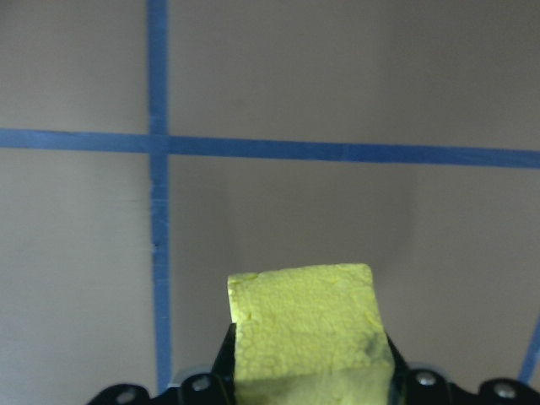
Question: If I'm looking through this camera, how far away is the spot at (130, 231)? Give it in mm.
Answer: 220

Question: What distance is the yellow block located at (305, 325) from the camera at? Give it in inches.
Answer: 5.3

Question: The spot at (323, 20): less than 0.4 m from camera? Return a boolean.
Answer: true

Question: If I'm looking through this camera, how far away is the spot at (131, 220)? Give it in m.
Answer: 0.218

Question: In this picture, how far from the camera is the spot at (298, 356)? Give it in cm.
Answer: 12.6

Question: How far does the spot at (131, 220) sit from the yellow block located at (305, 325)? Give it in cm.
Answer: 12.8

